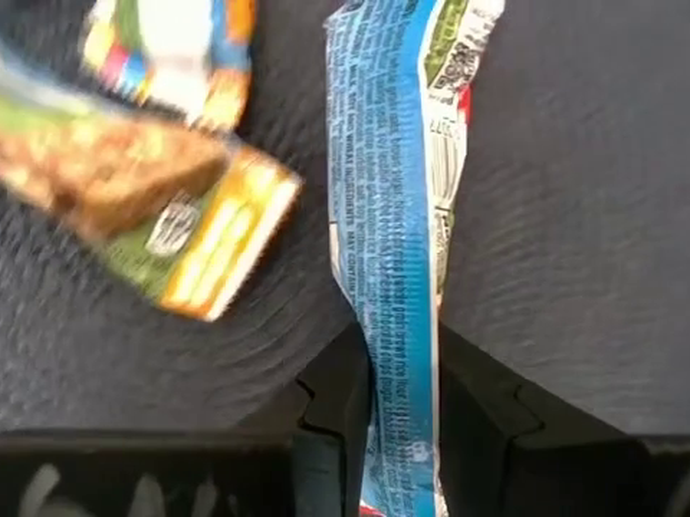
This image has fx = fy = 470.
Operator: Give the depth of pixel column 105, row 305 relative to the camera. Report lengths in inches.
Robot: About 4.7 inches from the camera.
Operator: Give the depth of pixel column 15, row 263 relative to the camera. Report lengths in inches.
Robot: About 4.6 inches from the camera.
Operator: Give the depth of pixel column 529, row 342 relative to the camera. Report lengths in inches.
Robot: About 5.2 inches from the camera.
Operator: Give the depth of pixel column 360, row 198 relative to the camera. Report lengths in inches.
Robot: About 3.5 inches from the camera.
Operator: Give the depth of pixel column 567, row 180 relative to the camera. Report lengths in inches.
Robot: About 5.1 inches from the camera.
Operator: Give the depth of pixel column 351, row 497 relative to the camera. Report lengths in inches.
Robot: About 2.5 inches from the camera.
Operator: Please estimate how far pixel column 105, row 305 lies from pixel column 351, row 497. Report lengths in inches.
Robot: 3.4 inches or so.
